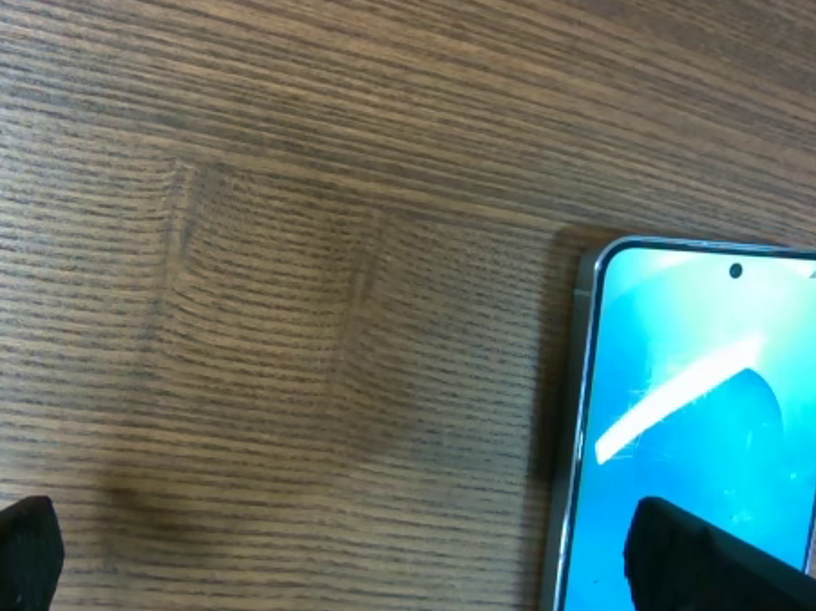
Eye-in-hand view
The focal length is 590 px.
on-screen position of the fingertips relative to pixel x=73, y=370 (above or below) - Below.
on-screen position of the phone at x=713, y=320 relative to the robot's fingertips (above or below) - Above.
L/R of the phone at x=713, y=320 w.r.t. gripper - Right.
